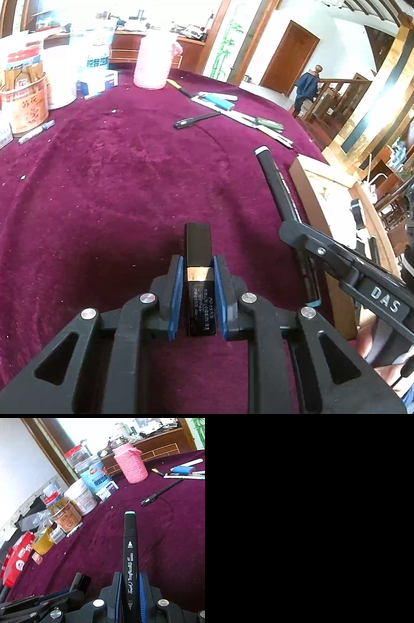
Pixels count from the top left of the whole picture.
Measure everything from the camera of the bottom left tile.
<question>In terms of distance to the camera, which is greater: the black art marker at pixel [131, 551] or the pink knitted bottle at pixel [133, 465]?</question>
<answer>The pink knitted bottle.</answer>
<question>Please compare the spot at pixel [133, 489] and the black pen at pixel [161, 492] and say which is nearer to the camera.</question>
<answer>The black pen at pixel [161, 492].</answer>
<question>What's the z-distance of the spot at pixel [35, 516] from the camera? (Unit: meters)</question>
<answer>1.24m.</answer>
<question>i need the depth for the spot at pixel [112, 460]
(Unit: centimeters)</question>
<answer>121cm.</answer>
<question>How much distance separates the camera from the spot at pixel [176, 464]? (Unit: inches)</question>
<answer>17in.</answer>
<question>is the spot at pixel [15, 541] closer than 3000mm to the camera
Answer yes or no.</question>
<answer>Yes.</answer>
